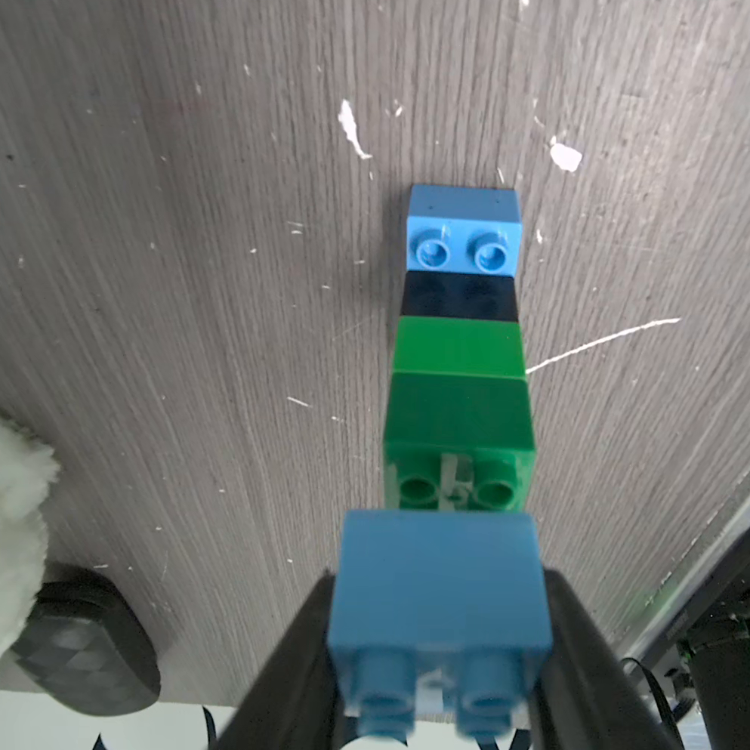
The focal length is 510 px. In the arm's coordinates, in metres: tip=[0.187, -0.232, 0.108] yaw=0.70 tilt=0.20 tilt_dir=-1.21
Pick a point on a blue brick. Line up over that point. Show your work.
Blue brick: pixel (436, 618)
Where the gripper would land: (430, 602)
Offset right in the image: about 0.002 m
Offset up in the image: about 0.022 m (measured parallel to the ground, though from here the point appears below the landing spot)
Image right, in the arm's axes = (cos(yaw), sin(yaw)) = (cos(0.70), sin(0.70)) = (0.765, 0.644)
Image up, in the arm's axes = (-sin(yaw), cos(yaw)) = (-0.644, 0.765)
Move = offset right * image right + offset up * image up = 0.002 * (0.765, 0.644) + 0.022 * (-0.644, 0.765) = (-0.013, 0.018) m
New position = tip + move = (0.187, -0.232) + (-0.013, 0.018) = (0.174, -0.214) m
Length of the move = sqrt((-0.013)^2 + 0.018^2) = 0.022 m
Lined up already (within 0.02 m)? 0.022 >= 0.02, so no
